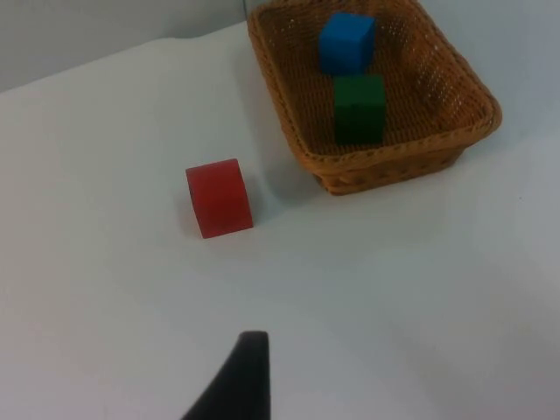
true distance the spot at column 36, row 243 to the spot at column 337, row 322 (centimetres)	29.8
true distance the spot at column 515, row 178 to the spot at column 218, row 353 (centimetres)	32.9
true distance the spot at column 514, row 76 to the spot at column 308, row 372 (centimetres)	42.9
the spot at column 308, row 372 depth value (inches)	16.4
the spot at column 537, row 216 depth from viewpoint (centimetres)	49.4
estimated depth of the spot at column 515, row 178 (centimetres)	52.6
